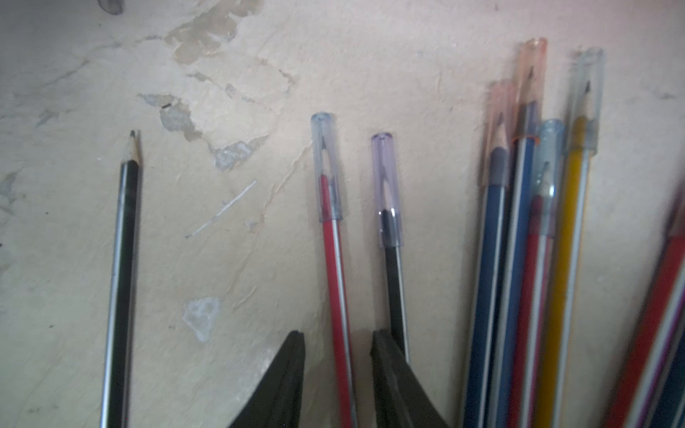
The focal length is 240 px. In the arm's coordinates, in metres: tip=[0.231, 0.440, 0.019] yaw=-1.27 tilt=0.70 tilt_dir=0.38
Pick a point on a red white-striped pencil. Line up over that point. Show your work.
Red white-striped pencil: pixel (336, 259)
Going straight down, the gripper lands at: (340, 347)
Gap right in the image ≈ -0.002 m
Gap up in the image ≈ 0.033 m
Image right, in the arm's axes = (cos(yaw), sin(yaw)) = (cos(-1.27), sin(-1.27)) = (0.296, -0.955)
Image up, in the arm's axes = (-sin(yaw), cos(yaw)) = (0.955, 0.296)
Move = gap right · image right + gap up · image up = -0.002 · (0.296, -0.955) + 0.033 · (0.955, 0.296) = (0.031, 0.012) m
Target = tip + move = (0.231, 0.440) + (0.031, 0.012) = (0.262, 0.452) m
Length of the move = √(0.031² + 0.012²) = 0.033 m
Lined up to begin with (within 0.02 m)? 0.033 ≥ 0.02, so no
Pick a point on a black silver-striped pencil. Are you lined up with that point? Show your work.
Black silver-striped pencil: pixel (120, 278)
Going straight down, the gripper lands at: (340, 347)
Gap right in the image ≈ -0.101 m
Gap up in the image ≈ 0.024 m
Image right, in the arm's axes = (cos(yaw), sin(yaw)) = (cos(-1.27), sin(-1.27)) = (0.296, -0.955)
Image up, in the arm's axes = (-sin(yaw), cos(yaw)) = (0.955, 0.296)
Move = gap right · image right + gap up · image up = -0.101 · (0.296, -0.955) + 0.024 · (0.955, 0.296) = (-0.007, 0.104) m
Target = tip + move = (0.231, 0.440) + (-0.007, 0.104) = (0.224, 0.544) m
Length of the move = √((-0.007)² + 0.104²) = 0.104 m
Lined up (within 0.02 m)? 0.104 ≥ 0.02, so no
